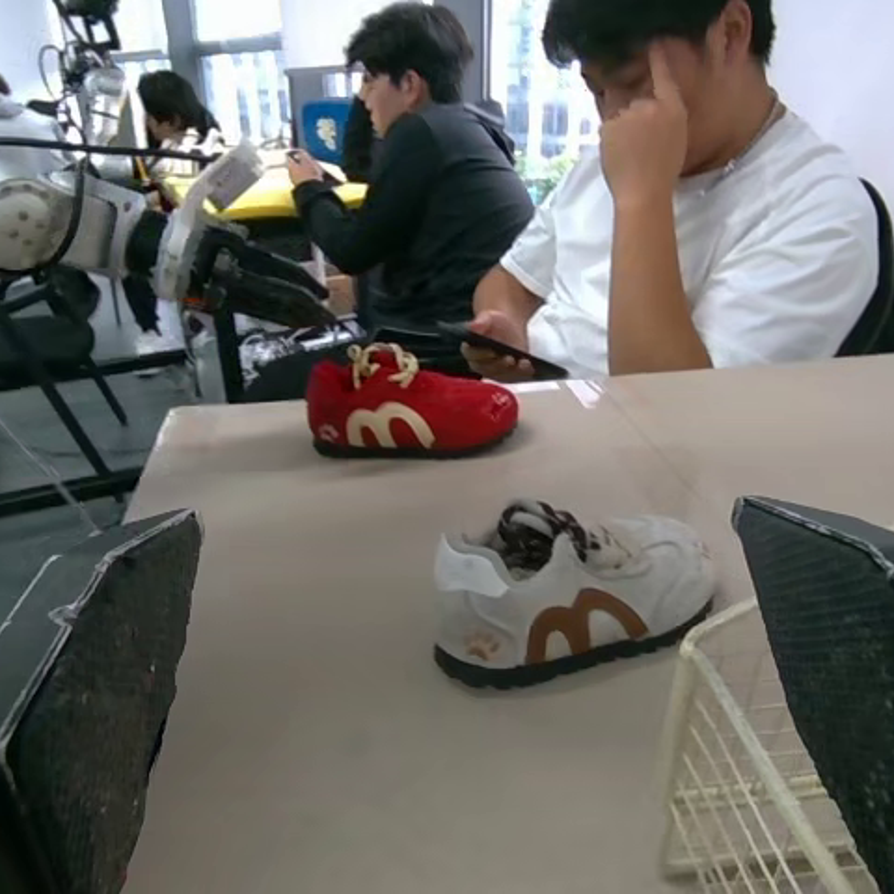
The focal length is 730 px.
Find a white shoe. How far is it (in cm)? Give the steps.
Location: (567, 595)
Edge pixels: (440, 594), (716, 594)
Apparent size = 716 - 440 = 276 px
Physical size ≈ 12.8 cm
Distance from the camera = focal length · physical size / apparent size = 730 · 12.8 / 276 = 33.9 cm
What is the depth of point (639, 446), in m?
0.531
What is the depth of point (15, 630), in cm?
6.6
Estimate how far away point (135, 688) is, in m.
0.078
